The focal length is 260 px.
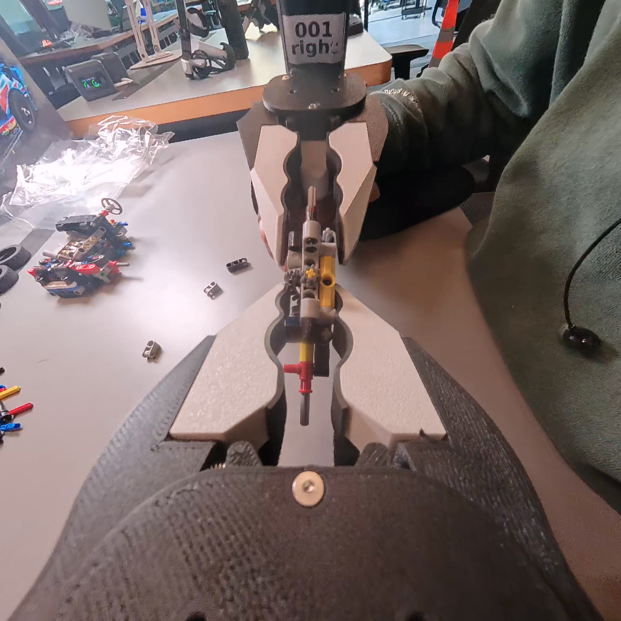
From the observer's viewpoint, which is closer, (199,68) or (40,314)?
(40,314)

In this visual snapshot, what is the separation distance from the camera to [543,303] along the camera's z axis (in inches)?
6.73

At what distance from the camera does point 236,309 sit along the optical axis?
0.26m

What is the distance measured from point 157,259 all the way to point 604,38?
409 millimetres

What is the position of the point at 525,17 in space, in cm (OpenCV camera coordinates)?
(17.3, -23.6, 21.0)

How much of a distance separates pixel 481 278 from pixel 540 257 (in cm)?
5.0

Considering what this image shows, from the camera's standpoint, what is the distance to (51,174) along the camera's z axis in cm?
40.4

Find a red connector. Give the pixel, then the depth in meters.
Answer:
(304, 373), 0.114 meters

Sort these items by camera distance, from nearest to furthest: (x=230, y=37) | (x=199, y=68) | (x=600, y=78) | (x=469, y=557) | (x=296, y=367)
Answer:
(x=469, y=557), (x=296, y=367), (x=600, y=78), (x=199, y=68), (x=230, y=37)

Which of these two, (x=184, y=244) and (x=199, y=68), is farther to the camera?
(x=199, y=68)

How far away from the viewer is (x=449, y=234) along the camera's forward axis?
0.906 feet

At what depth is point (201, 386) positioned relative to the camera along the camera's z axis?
75mm

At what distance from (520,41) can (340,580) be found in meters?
0.36

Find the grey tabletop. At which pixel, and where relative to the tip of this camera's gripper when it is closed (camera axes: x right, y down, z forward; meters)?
[101,336], offset (-0.207, 0.040, 0.105)

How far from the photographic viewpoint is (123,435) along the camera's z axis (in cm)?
6.3

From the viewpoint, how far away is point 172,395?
0.07 m

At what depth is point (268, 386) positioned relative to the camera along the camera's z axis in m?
0.08

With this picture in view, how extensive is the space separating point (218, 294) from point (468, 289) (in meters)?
0.24

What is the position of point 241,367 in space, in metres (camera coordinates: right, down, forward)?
(-0.022, 0.018, 0.082)
